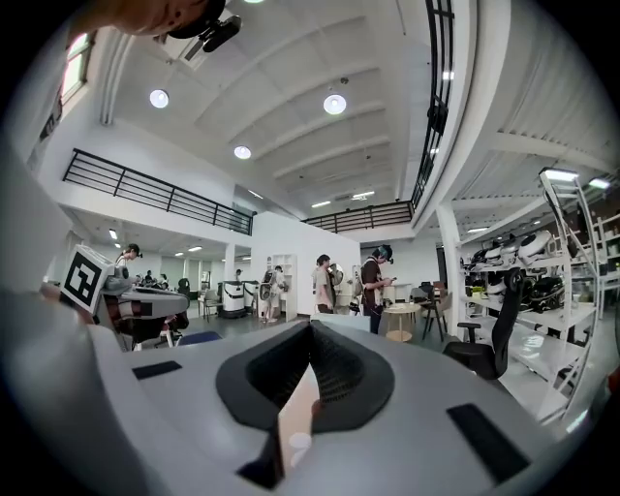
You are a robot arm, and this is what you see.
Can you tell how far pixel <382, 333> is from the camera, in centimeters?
About 247.6 cm.
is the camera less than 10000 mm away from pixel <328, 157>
Yes.
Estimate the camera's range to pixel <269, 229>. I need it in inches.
About 195.5 in.
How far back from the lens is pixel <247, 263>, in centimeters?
About 735.8 cm.
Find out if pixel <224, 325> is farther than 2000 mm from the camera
Yes.
